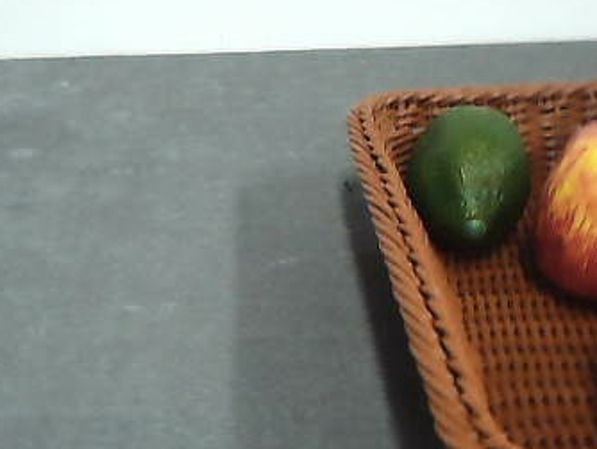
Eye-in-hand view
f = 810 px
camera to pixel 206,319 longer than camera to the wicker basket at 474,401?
yes
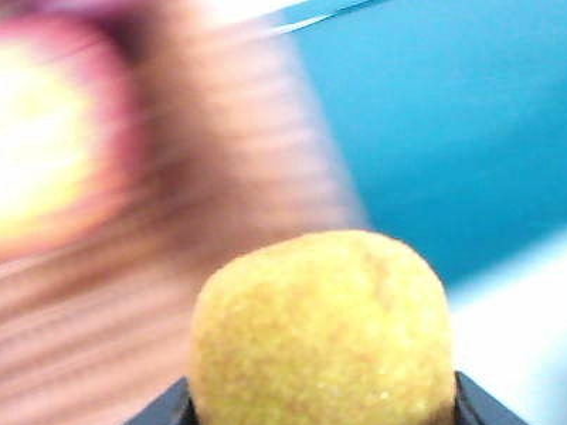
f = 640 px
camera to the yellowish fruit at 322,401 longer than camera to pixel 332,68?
no
